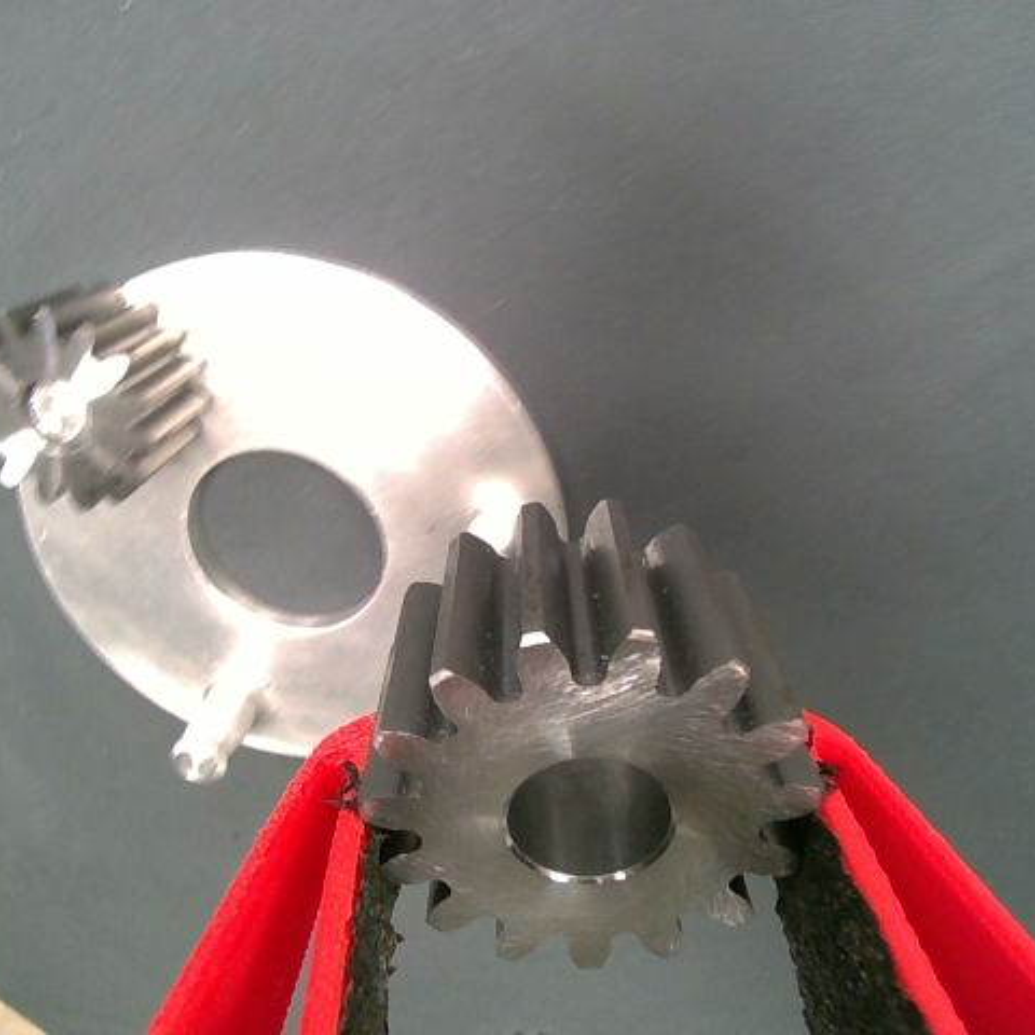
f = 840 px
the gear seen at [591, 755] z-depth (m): 0.072
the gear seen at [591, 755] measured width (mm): 38
